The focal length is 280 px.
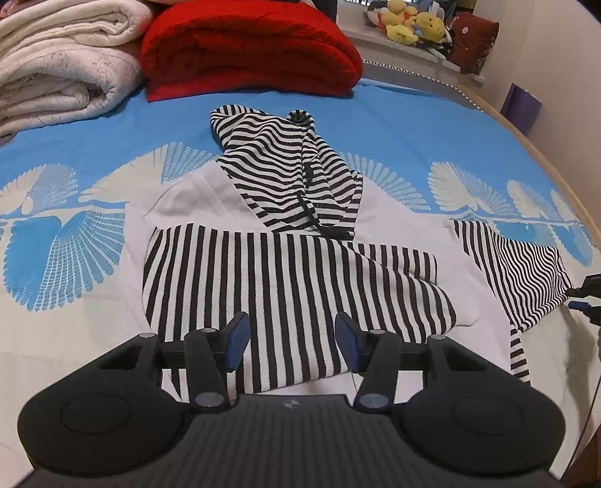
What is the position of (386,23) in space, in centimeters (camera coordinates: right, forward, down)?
(43.8, 96.0, -110.1)

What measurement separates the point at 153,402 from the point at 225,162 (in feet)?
1.16

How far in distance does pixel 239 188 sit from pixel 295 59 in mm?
434

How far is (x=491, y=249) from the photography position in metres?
0.38

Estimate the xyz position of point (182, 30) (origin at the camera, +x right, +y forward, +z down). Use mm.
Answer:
(-240, 421, -470)

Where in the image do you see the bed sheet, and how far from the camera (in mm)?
(375, 124), 604 mm

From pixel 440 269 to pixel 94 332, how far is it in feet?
1.42

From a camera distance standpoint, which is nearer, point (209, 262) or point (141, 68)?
point (209, 262)

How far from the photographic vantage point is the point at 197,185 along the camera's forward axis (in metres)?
0.34

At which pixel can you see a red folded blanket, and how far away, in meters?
[247,49], 0.507 meters

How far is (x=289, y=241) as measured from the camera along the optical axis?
335 millimetres

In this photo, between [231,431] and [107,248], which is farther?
[107,248]

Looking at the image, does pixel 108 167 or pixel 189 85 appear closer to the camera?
pixel 108 167

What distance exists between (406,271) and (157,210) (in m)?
0.33

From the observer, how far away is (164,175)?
38.7cm

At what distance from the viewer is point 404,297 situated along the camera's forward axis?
0.31 metres

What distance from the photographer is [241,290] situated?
0.960 ft

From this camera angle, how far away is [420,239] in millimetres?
373

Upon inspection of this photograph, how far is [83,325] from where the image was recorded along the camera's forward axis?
0.773 feet
